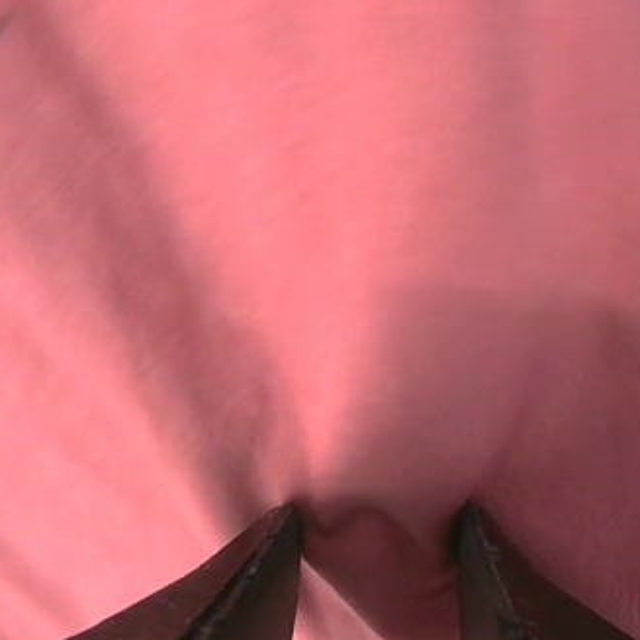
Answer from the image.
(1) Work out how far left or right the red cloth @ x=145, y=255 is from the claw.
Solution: Left 4.2 cm.
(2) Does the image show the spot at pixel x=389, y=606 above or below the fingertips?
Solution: Below.
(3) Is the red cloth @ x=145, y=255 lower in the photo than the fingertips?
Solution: No.
